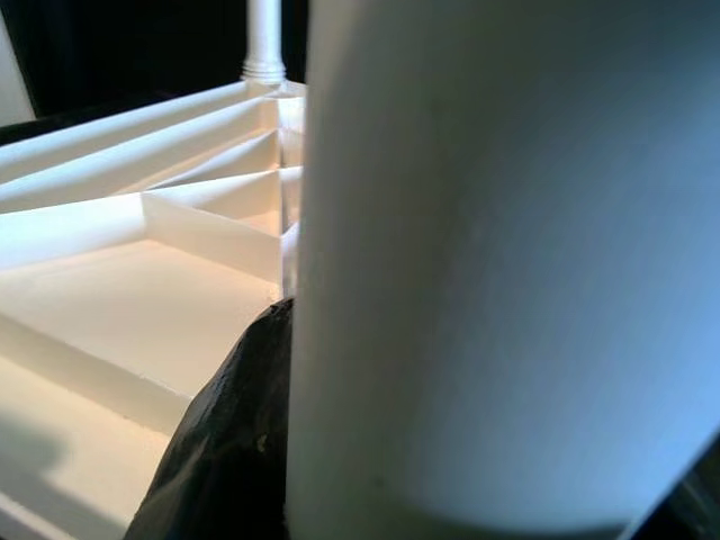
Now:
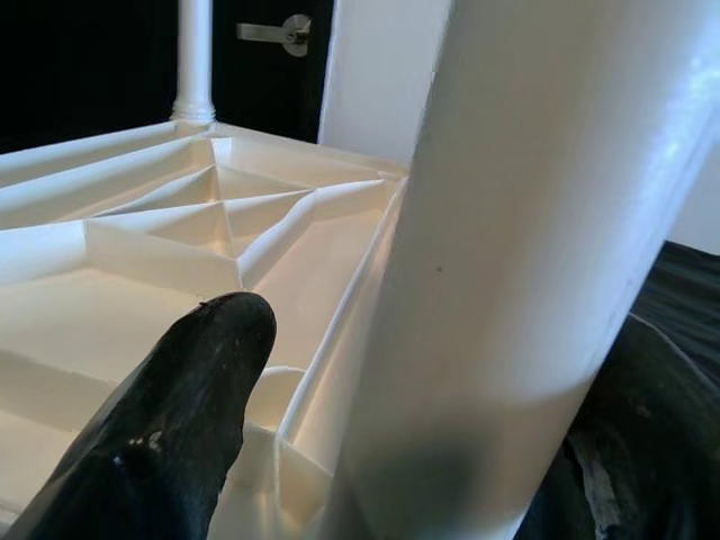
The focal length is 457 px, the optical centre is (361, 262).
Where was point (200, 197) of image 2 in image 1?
[262, 163]
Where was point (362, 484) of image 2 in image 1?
out of view
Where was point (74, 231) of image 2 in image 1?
[133, 203]
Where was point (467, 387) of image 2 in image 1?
out of view
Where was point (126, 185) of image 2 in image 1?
[191, 151]
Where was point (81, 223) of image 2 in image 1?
[139, 196]
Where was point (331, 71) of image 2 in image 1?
hidden
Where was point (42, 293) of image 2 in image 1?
[102, 264]
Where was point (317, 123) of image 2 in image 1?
hidden
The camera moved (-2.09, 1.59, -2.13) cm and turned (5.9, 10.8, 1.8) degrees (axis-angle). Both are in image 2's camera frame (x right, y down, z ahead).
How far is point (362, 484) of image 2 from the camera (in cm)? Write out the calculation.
Same point in image 1: out of view, so can't triangulate
Depth by eye ≈ 7.9 cm
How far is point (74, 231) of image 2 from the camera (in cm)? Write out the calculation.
Same point in image 1: (133, 203)
Lens distortion: small
Corrected for the turn = (133, 203) rotated by (-5.9, -10.8, -1.8) degrees = (14, 256)
Disparity in x = 14 − 74 = -60 px
Pixels from centre = 14 − 361 = -347 px
Depth = (focal length × move right − pixels from centre × move ahead) / disparity = (457 × (-2.09) − (-347) × (-2.13)) / (-60) = (-955.13 − 739.11) / (-60) = -1694.24 / (-60) = 28.2 cm
